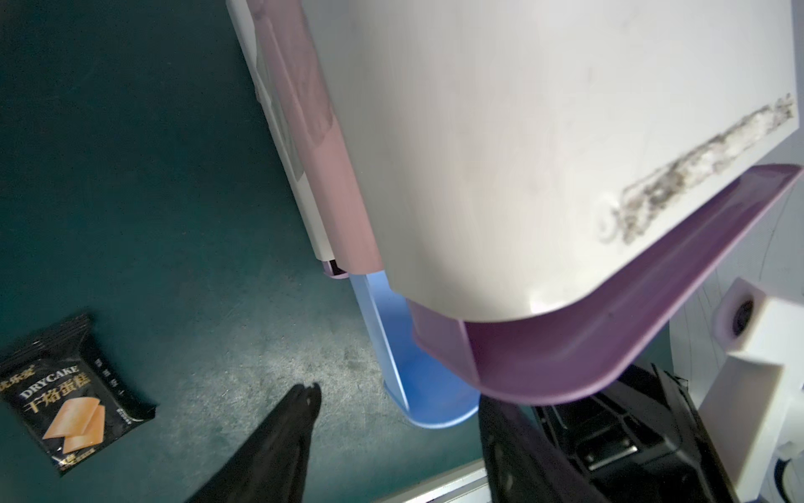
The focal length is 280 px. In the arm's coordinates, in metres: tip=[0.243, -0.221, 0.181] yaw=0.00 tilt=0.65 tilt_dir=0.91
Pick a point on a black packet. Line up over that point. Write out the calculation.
Black packet: pixel (71, 400)
Spot straight below the gripper: (316, 313)
Offset right in the picture ≈ -0.153 m
Offset up in the picture ≈ -0.038 m
Picture right, in the arm's axes = (cos(yaw), sin(yaw)) = (cos(0.00), sin(0.00)) = (1.000, 0.000)
Picture up, in the arm's axes = (-sin(yaw), cos(yaw)) = (0.000, 1.000)
Move = offset right · picture right + offset up · picture up = -0.153 · (1.000, 0.000) + (-0.038) · (0.000, 1.000) = (-0.153, -0.038) m
Target = tip + move = (0.243, -0.221) + (-0.153, -0.038) = (0.090, -0.259) m
Distance to move = √((-0.153)² + (-0.038)²) = 0.158 m
Already lined up (within 0.02 m)? 0.158 ≥ 0.02, so no
